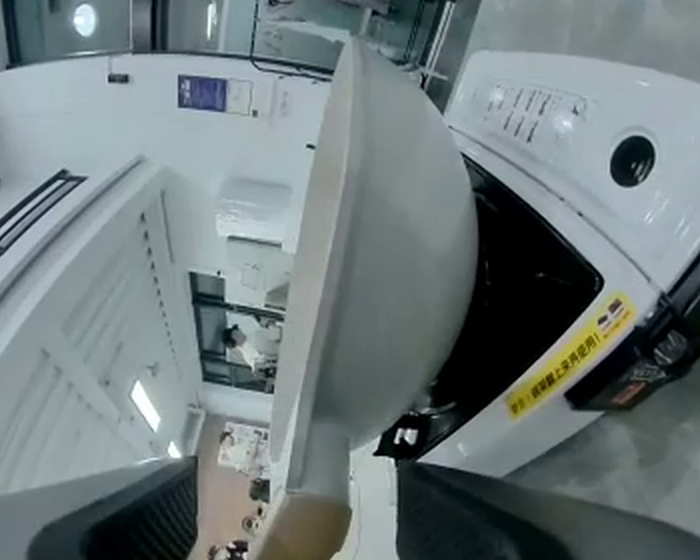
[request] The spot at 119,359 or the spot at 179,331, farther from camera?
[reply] the spot at 179,331
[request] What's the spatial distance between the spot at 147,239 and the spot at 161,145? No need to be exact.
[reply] 3 feet
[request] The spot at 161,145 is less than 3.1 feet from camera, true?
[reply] no
